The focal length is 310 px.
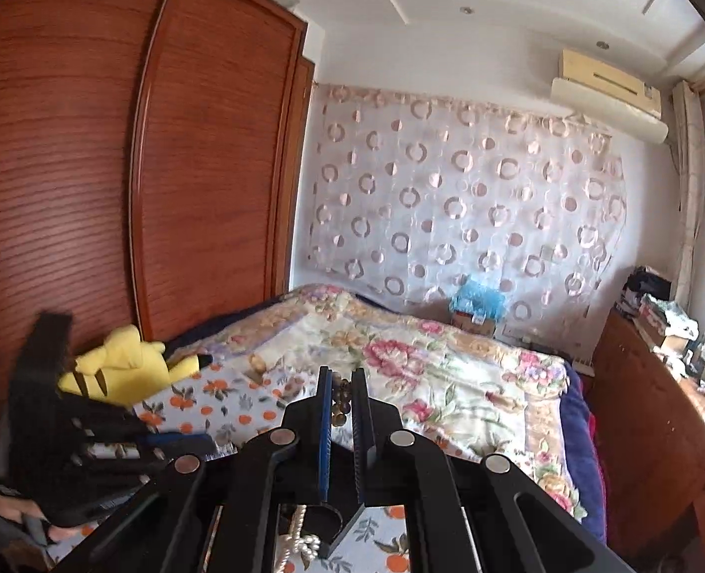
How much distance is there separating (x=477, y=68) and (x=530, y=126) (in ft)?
1.797

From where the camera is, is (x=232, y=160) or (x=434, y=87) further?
(x=434, y=87)

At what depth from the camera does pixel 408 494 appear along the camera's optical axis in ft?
0.207

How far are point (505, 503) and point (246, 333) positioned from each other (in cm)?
110.8

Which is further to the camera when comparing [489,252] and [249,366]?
[489,252]

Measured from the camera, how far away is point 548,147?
153.9 centimetres

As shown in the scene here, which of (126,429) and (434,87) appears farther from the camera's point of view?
(434,87)

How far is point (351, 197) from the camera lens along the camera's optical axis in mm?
2209

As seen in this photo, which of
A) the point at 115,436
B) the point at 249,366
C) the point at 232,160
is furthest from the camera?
the point at 232,160

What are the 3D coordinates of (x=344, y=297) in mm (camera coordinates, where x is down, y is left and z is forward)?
(56, 41, 1579)

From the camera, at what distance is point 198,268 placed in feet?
3.458

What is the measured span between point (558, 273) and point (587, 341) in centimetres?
55.5

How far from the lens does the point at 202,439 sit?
19.2 cm

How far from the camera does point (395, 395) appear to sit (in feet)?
3.162

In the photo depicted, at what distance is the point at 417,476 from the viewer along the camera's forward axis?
0.061m

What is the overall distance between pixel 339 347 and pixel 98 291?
0.920 m

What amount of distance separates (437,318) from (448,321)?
86mm

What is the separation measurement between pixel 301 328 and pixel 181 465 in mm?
1215

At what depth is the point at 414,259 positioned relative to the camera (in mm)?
2138

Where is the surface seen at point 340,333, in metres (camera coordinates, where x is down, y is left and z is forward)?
(0.203, 0.054, 1.328)

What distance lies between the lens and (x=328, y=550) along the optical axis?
221 mm

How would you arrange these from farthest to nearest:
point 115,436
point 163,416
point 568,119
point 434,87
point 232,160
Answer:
1. point 434,87
2. point 568,119
3. point 232,160
4. point 163,416
5. point 115,436

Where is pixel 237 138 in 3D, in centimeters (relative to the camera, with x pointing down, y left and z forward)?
(-57.9, 44.0, 103.3)
